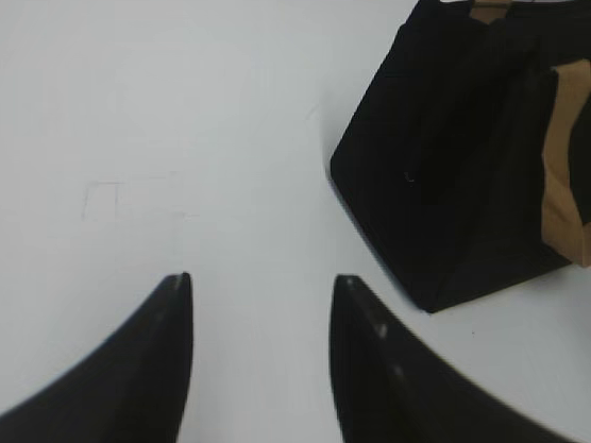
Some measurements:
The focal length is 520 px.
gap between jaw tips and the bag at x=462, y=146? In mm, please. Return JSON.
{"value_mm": 219}

